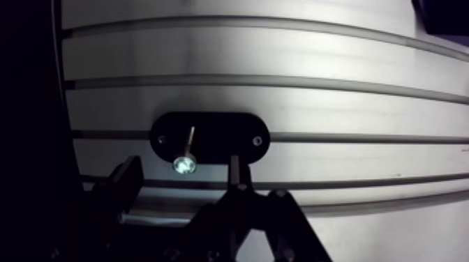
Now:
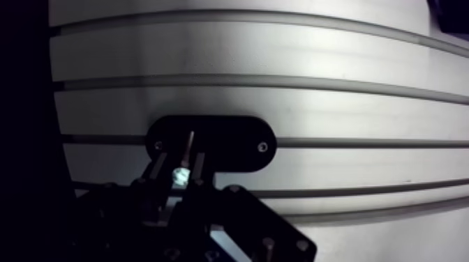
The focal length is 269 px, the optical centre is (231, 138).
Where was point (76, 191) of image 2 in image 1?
[84, 184]
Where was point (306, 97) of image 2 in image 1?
[300, 96]
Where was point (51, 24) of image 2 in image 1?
[63, 27]
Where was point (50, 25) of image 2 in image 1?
[62, 28]
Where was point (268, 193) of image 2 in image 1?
[262, 184]
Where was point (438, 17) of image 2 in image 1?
[424, 19]
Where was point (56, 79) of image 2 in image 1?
[67, 78]
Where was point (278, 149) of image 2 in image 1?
[271, 143]
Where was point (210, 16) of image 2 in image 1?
[210, 21]
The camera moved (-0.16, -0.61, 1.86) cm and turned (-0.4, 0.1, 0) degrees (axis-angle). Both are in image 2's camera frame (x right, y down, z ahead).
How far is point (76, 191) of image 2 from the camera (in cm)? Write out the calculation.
Match in image 1: (84, 184)
Lens distortion: too large to triangulate
Estimated depth ≈ 23.8 cm
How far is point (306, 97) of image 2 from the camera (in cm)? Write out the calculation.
Match in image 1: (300, 96)
Lens distortion: small
With the camera's turn undone = (300, 96) rotated by (0.4, -0.1, 0) degrees = (300, 94)
Shift in x = 300 - 306 = -6 px, too small to triangulate
Estimated depth ≈ 20.5 cm
